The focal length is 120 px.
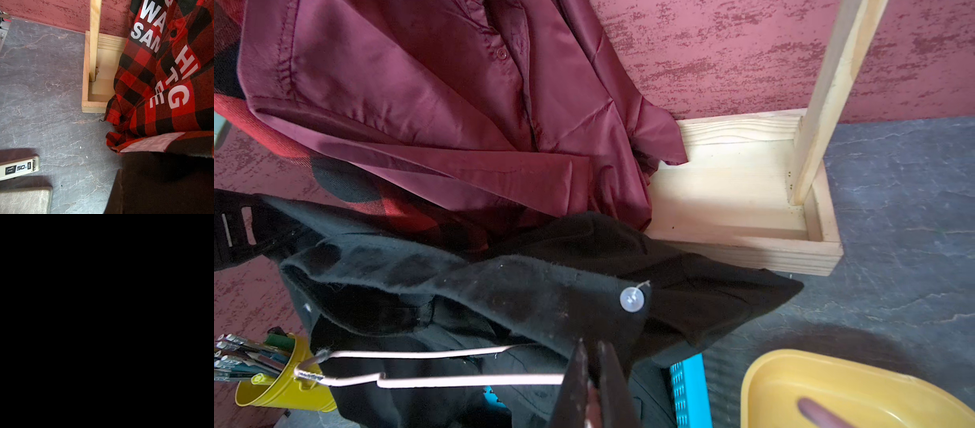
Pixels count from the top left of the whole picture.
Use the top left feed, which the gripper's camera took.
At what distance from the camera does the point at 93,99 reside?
372mm

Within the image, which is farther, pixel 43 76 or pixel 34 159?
pixel 43 76

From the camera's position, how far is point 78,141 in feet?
1.109

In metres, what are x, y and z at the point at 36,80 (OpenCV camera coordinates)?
(-0.194, -0.072, 0.374)

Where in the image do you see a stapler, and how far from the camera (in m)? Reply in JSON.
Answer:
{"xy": [8, 169], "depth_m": 0.269}

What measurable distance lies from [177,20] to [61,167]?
0.386 meters

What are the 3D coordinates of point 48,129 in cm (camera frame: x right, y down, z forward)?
(-14.7, 5.4, 33.9)

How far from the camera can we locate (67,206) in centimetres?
29.5

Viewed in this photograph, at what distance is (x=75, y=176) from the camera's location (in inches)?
12.35

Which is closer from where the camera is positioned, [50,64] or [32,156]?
[32,156]

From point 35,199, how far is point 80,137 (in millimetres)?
141

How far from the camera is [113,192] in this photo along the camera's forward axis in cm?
7.0

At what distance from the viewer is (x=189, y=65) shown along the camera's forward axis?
0.165 meters

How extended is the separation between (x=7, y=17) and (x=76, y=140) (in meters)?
0.436

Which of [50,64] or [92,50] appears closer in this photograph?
[92,50]

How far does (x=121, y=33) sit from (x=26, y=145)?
0.447 m

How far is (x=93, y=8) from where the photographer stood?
18.7 cm

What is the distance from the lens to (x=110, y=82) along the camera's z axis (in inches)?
15.67
